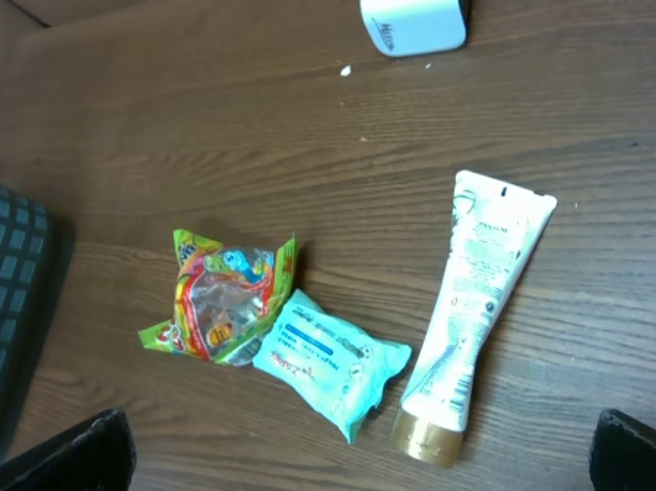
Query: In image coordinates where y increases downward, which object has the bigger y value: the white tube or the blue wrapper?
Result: the blue wrapper
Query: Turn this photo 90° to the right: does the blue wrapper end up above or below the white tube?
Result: above
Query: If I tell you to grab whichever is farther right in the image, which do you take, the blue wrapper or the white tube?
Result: the white tube
